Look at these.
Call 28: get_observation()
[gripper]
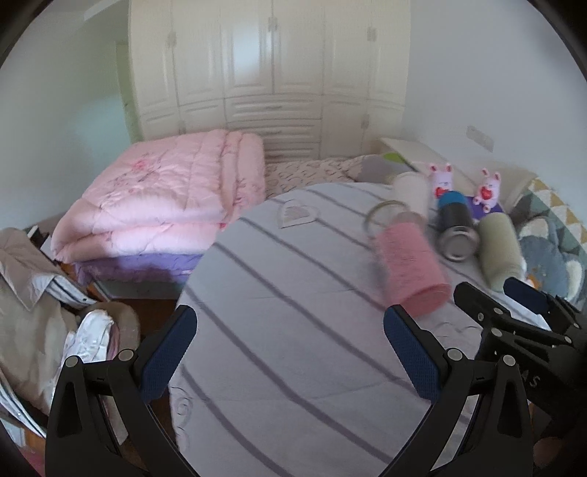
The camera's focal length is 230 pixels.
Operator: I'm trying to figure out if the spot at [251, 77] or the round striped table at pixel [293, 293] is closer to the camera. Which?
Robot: The round striped table at pixel [293, 293], by the look of it.
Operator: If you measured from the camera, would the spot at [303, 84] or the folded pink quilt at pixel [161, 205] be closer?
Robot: Pretty sure it's the folded pink quilt at pixel [161, 205].
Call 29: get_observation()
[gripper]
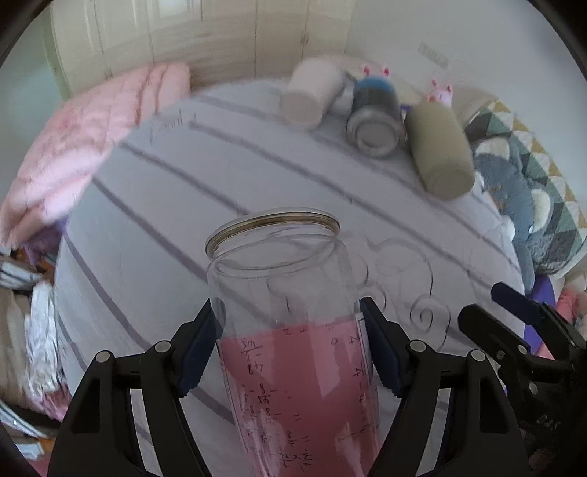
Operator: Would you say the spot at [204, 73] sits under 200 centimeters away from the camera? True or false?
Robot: True.
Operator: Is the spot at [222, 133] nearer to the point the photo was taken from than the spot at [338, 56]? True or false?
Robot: True.
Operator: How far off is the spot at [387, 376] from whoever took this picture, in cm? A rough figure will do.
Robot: I'd estimate 7 centimeters.
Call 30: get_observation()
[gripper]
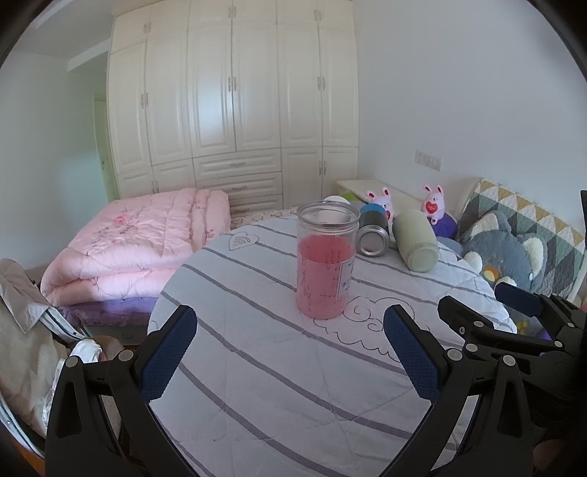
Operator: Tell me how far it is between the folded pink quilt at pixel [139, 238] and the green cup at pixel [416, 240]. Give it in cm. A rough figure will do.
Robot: ~96 centimeters
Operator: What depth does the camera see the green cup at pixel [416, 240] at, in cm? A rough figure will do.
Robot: About 32 centimeters from the camera.
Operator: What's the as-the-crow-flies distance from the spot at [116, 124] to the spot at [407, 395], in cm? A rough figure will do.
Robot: Estimated: 239 centimeters.
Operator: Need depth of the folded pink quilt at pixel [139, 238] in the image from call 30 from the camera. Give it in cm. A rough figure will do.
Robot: The depth is 80 centimeters.
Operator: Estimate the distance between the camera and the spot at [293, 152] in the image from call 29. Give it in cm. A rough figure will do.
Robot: Around 22 centimeters.
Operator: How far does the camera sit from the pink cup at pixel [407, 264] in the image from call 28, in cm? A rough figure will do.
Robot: Roughly 20 centimeters.
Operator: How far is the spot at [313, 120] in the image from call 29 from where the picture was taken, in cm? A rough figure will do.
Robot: Close to 23 centimeters.
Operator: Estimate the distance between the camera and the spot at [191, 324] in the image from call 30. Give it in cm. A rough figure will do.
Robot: 10 centimeters from the camera.
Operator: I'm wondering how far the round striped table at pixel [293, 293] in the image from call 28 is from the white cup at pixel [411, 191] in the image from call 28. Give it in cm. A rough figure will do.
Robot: That's roughly 23 centimeters.
